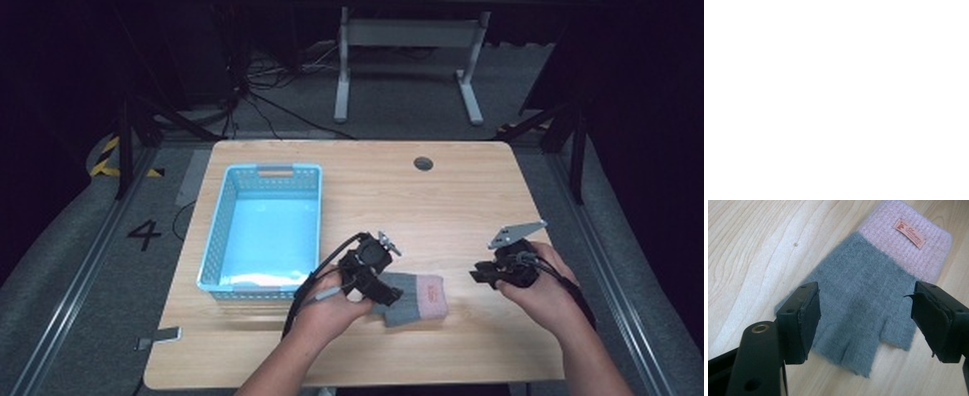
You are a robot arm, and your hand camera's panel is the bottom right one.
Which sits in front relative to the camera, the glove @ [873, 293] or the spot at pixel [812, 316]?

The spot at pixel [812, 316], I think.

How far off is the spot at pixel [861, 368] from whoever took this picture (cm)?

Depth: 15.6 cm.

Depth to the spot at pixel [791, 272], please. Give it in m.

0.175 m or so.

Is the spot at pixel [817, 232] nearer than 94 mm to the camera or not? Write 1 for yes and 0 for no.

0

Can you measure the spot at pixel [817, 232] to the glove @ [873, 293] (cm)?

About 8.8 cm apart.

